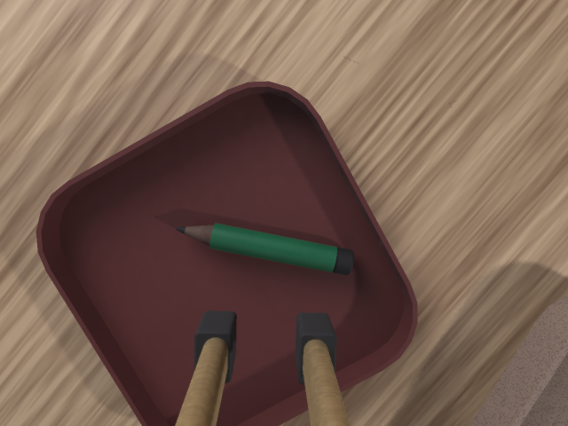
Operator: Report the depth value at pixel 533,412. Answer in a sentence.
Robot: Pixel 533,412 appears at a camera distance of 23 cm.
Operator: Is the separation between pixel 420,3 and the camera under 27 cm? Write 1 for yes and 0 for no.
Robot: 1
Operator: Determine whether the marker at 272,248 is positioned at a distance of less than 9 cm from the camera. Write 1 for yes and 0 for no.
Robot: 0
